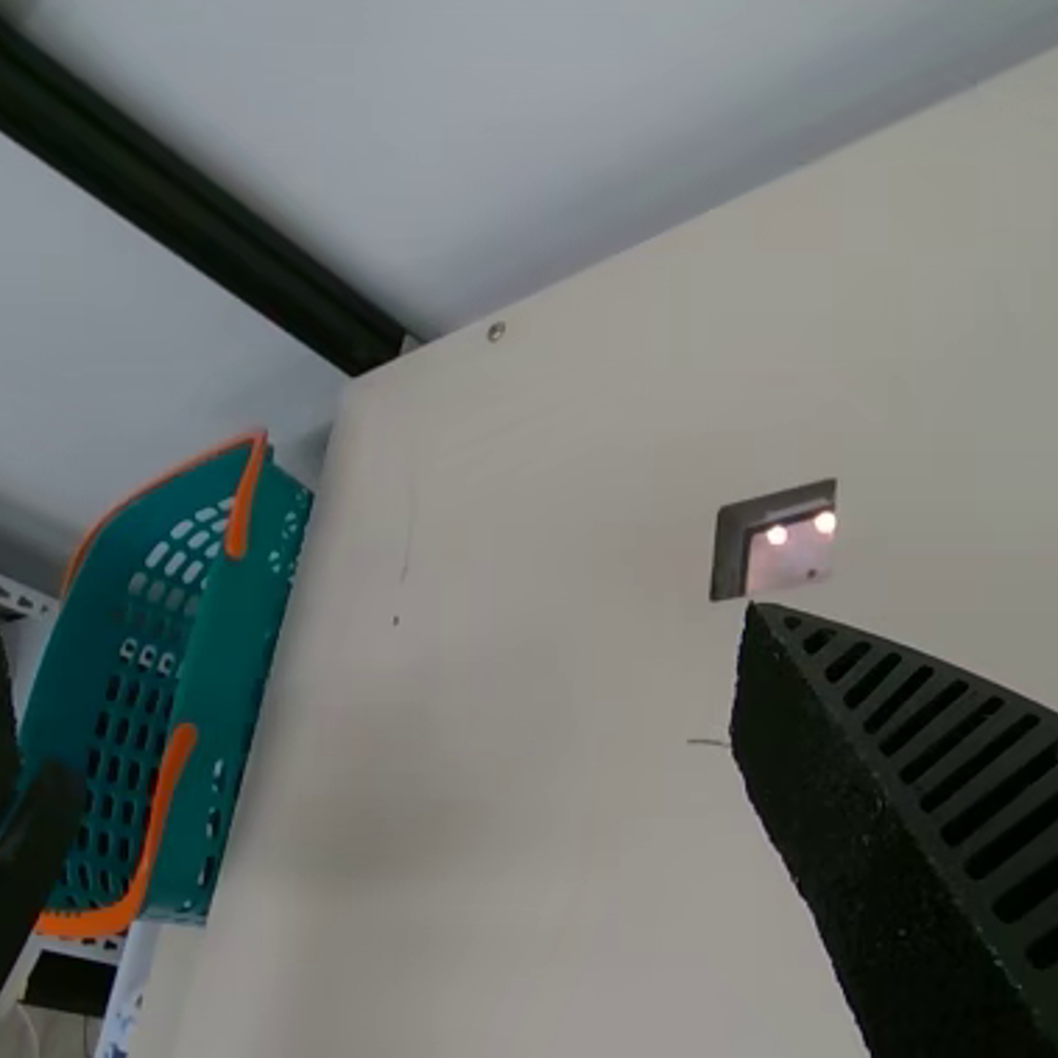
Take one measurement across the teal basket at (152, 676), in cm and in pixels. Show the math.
Physical span ≈ 38.7 cm
Edge pixels: (84, 940), (207, 453)
Span in the image = √((207 - 84)² + (940 - 453)²) = 502 px
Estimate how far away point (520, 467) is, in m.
0.66
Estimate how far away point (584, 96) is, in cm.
61.9
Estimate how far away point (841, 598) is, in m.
0.47
